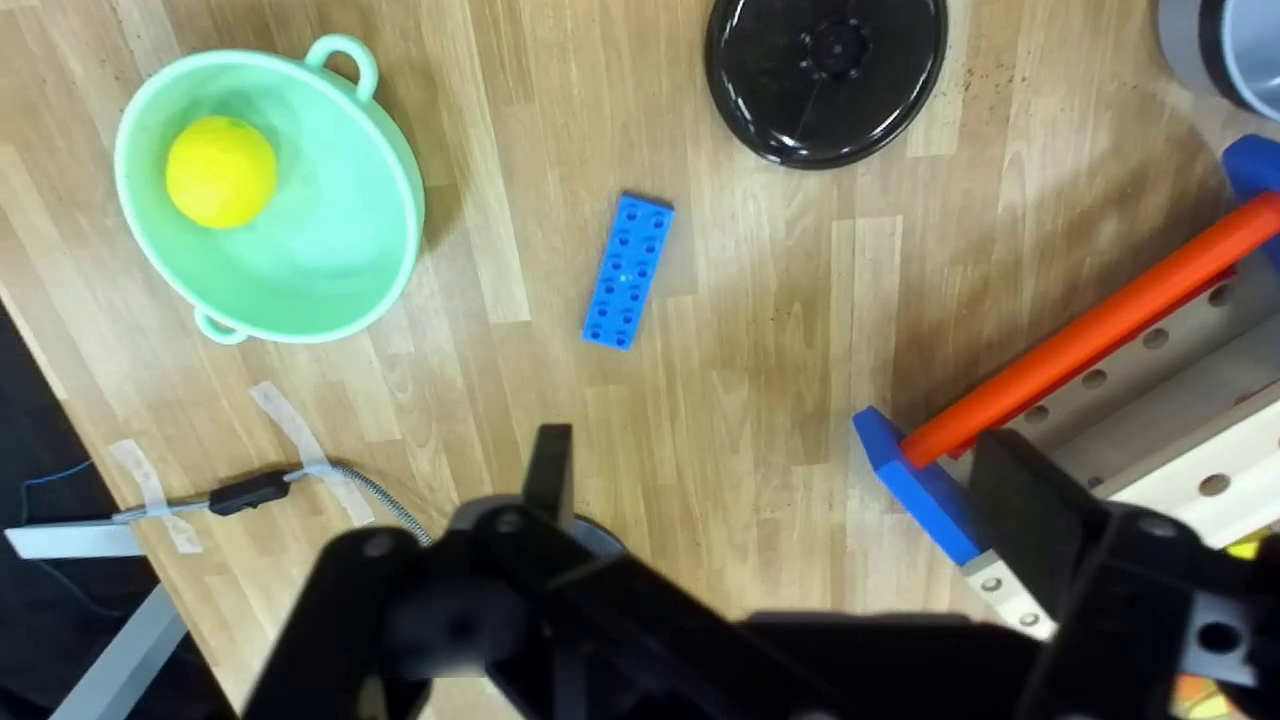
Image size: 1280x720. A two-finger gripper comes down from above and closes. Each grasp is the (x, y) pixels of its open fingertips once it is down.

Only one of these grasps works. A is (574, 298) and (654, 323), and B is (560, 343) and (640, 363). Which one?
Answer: A

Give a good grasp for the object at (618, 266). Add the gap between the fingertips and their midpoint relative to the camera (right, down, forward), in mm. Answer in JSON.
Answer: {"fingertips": [[584, 259], [668, 283]], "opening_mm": 53, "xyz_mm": [-8, -57, 448]}

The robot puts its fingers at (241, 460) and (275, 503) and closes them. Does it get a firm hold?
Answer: Yes

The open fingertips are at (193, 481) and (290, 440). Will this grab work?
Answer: No

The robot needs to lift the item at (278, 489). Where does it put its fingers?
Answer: [[232, 446], [274, 521]]

